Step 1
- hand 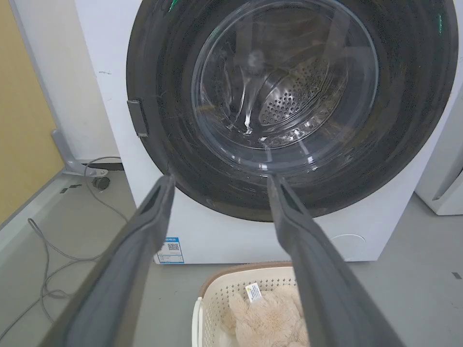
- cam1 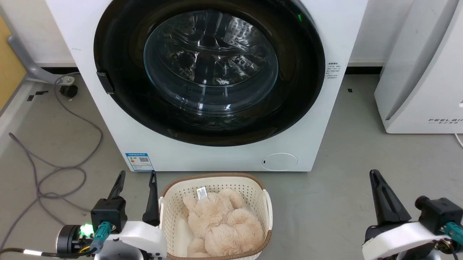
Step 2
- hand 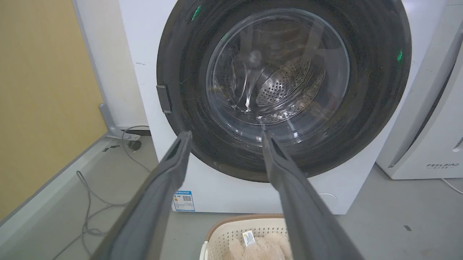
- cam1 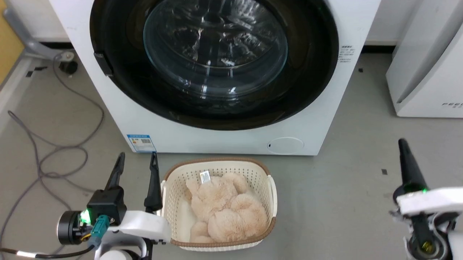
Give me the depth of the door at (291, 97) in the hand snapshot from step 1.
About 443 mm.
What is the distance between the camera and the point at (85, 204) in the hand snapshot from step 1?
913 mm.
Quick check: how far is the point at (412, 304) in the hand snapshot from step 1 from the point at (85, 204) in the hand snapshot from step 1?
I get 1096 mm.
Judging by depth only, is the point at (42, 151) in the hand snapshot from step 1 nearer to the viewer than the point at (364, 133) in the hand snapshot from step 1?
No.
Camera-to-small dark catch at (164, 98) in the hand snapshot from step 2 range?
Around 358 mm.
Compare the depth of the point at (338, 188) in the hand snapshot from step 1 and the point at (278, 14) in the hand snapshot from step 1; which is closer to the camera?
Going with the point at (278, 14) in the hand snapshot from step 1.
